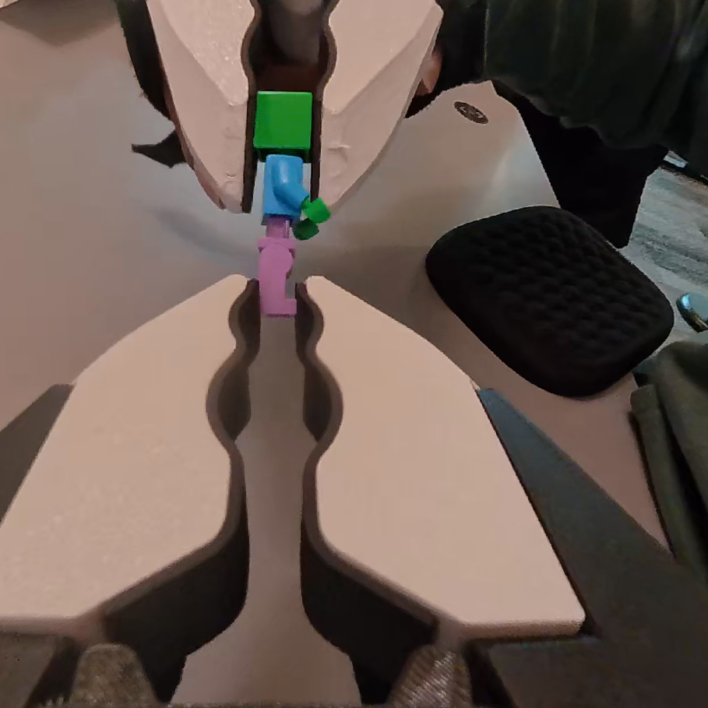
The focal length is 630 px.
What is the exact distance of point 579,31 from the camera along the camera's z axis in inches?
11.82

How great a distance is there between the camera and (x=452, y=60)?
0.187 meters

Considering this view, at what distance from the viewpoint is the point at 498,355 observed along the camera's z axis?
0.352 metres

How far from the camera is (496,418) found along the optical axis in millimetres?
94

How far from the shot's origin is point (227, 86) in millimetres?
129
